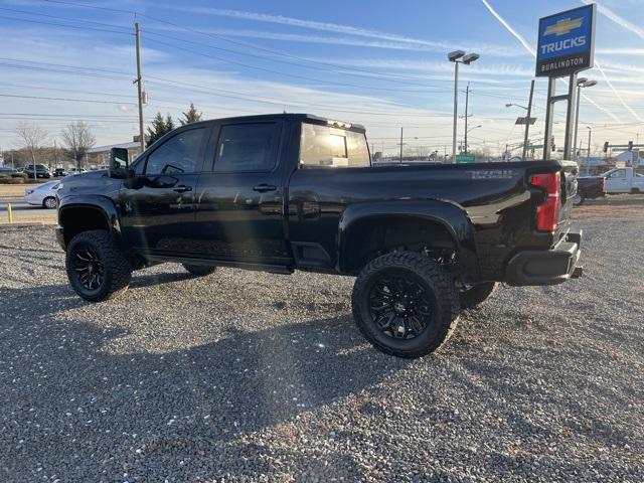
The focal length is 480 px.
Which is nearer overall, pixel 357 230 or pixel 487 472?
pixel 487 472

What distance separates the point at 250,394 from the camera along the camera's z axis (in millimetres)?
3295

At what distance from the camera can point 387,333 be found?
3.98 metres

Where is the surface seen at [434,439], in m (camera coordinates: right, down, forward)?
(0.64, 1.12, 2.75)

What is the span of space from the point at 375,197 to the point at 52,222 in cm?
1239

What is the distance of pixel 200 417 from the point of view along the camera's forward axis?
3002mm

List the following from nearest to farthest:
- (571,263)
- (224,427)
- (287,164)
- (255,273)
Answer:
(224,427) < (571,263) < (287,164) < (255,273)

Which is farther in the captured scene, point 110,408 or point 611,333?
point 611,333

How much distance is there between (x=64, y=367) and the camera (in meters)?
3.75

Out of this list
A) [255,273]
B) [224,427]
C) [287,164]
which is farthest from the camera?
[255,273]

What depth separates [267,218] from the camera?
445 centimetres

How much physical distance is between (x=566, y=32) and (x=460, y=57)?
1661 cm

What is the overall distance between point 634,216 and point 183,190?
15736mm

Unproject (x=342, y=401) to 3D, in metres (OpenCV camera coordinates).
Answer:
(0.14, 1.06, 3.20)

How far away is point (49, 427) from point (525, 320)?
416 cm

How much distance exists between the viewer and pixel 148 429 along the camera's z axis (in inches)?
113

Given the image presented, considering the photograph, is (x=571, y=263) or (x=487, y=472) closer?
(x=487, y=472)

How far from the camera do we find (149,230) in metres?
5.23

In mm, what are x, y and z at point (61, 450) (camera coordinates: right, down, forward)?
(-1432, 1149, 2666)

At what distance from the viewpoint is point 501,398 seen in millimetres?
3219

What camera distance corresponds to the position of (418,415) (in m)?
3.03

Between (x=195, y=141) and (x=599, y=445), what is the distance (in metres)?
4.26

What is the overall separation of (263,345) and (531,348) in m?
2.28
